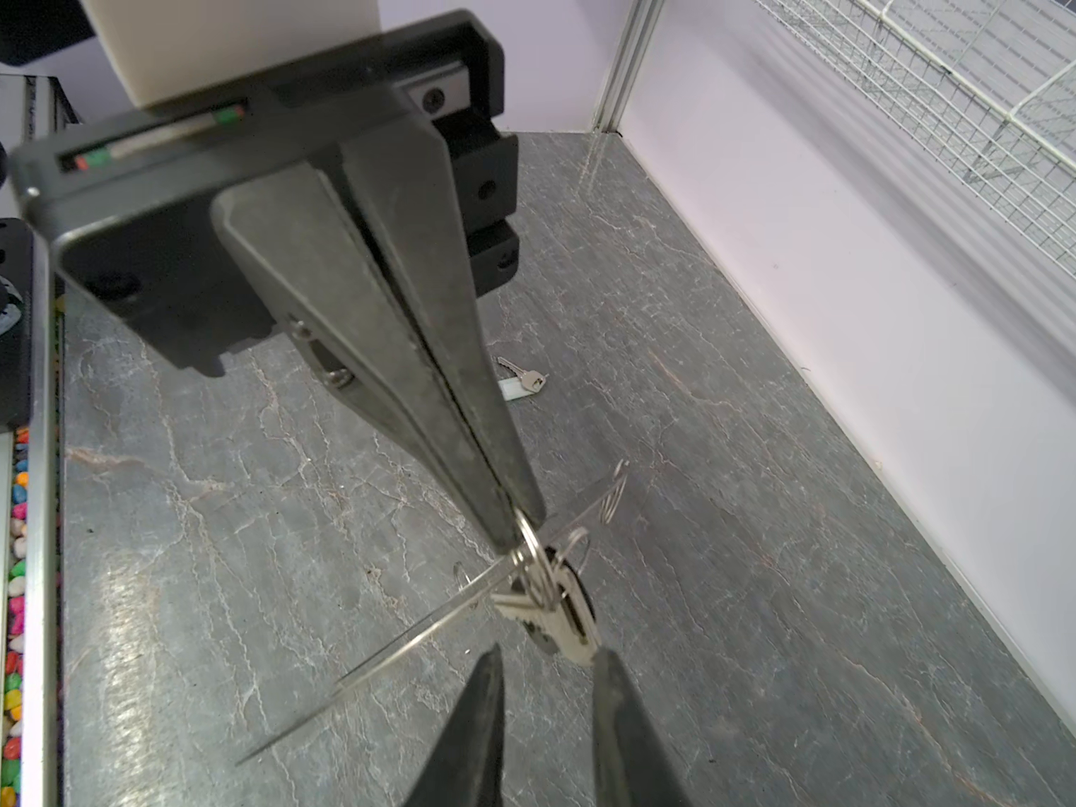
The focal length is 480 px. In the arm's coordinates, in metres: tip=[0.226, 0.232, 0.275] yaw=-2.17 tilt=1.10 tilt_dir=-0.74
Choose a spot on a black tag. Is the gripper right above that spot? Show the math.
Black tag: pixel (581, 600)
Where the gripper would land: (428, 737)
Gap right in the picture ≈ 0.008 m
Gap up in the picture ≈ 0.014 m
Picture right, in the arm's axes = (cos(yaw), sin(yaw)) = (cos(-2.17), sin(-2.17)) = (-0.564, -0.826)
Picture up, in the arm's axes = (-sin(yaw), cos(yaw)) = (0.826, -0.564)
Move = gap right × picture right + gap up × picture up = 0.008 × (-0.564, -0.826) + 0.014 × (0.826, -0.564) = (0.007, -0.015) m
New position = tip + move = (0.226, 0.232) + (0.007, -0.015) = (0.233, 0.217) m
Distance to move = √(0.007² + (-0.015)²) = 0.017 m
Lined up (within 0.02 m)? 0.017 < 0.02, so yes
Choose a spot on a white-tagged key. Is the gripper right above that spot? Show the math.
White-tagged key: pixel (527, 381)
Where the gripper would land: (428, 737)
Gap right in the picture ≈ 0.059 m
Gap up in the picture ≈ 0.277 m
Picture right, in the arm's axes = (cos(yaw), sin(yaw)) = (cos(-2.17), sin(-2.17)) = (-0.564, -0.826)
Picture up, in the arm's axes = (-sin(yaw), cos(yaw)) = (0.826, -0.564)
Move = gap right × picture right + gap up × picture up = 0.059 × (-0.564, -0.826) + 0.277 × (0.826, -0.564) = (0.196, -0.205) m
New position = tip + move = (0.226, 0.232) + (0.196, -0.205) = (0.422, 0.027) m
Distance to move = √(0.196² + (-0.205)²) = 0.284 m
Lined up (within 0.02 m)? 0.284 ≥ 0.02, so no
